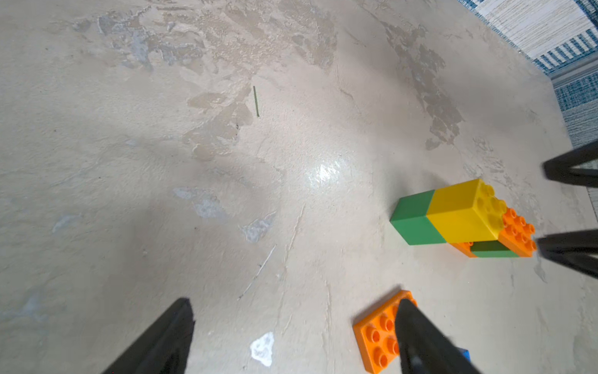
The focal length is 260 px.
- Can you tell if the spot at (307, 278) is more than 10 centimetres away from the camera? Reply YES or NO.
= YES.
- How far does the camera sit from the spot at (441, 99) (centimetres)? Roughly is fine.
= 36
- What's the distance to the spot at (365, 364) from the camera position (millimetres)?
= 202
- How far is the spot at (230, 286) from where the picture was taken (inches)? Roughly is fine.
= 7
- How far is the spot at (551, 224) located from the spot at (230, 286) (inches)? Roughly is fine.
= 21
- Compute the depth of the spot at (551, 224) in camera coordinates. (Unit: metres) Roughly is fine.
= 0.43
